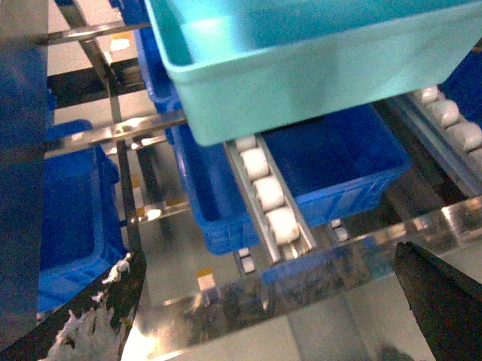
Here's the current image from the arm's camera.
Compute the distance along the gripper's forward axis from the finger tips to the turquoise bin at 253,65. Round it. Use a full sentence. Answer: Along the tool axis, the turquoise bin at 253,65 sits beyond the tool tip by 17 cm.
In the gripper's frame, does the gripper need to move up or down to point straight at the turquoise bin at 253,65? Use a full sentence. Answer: In the gripper frame, the vertical direction toward the turquoise bin at 253,65 is up.
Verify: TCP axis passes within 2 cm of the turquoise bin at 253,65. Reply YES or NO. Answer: NO.
